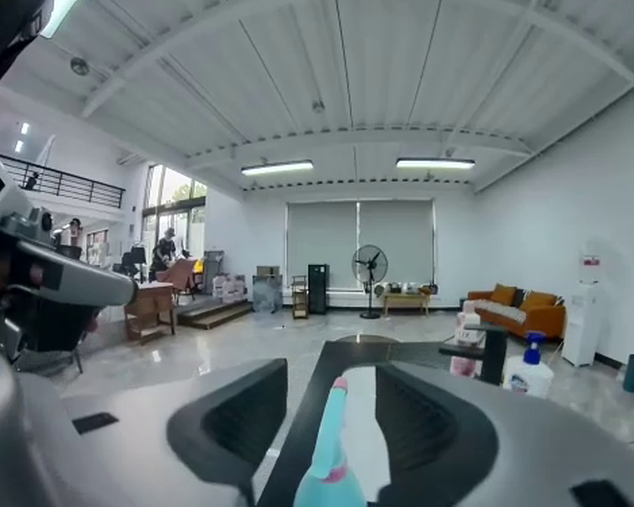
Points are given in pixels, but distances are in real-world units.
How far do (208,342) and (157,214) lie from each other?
5.947 metres

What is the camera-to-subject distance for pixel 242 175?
409.1cm

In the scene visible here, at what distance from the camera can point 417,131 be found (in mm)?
2313

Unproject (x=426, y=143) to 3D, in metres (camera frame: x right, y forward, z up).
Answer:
(1.418, 2.310, 1.465)

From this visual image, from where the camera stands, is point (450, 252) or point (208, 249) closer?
point (450, 252)

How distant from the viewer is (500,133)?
1941mm

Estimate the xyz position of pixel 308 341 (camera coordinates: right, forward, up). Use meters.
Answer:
(-0.118, 2.581, -1.172)

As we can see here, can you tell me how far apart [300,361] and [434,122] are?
3.279 metres

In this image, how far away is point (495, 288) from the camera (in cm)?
292.0

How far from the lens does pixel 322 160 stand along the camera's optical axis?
348.5cm

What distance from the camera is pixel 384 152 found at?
306.2 centimetres

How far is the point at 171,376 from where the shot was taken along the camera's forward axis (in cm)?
147.7

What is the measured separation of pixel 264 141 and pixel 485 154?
11.569ft

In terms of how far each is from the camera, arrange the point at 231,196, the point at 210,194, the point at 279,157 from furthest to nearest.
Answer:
the point at 210,194 → the point at 231,196 → the point at 279,157

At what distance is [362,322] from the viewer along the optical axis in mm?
3393

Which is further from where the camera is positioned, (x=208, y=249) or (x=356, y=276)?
(x=208, y=249)

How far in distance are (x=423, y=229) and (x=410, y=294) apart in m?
1.445

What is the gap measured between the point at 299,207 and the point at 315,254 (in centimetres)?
118.7

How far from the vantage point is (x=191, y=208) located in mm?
5741

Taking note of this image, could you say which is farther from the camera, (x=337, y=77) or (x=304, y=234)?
(x=304, y=234)

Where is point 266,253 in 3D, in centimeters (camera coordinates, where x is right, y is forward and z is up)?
(-117.9, 475.5, 0.4)

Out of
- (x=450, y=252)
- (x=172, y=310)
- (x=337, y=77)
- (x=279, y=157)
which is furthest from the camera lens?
(x=450, y=252)

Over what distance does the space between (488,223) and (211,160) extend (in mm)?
5195
